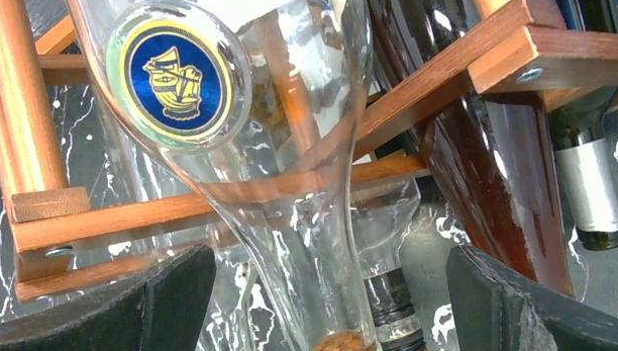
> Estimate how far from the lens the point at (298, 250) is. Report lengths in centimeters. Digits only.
13.8
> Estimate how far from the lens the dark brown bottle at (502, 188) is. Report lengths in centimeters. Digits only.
18.1
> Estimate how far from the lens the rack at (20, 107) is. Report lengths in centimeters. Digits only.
15.3
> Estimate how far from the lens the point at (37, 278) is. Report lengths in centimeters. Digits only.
22.1
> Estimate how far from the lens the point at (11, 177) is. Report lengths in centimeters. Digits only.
14.7
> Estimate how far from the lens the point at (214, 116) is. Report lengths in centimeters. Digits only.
11.6
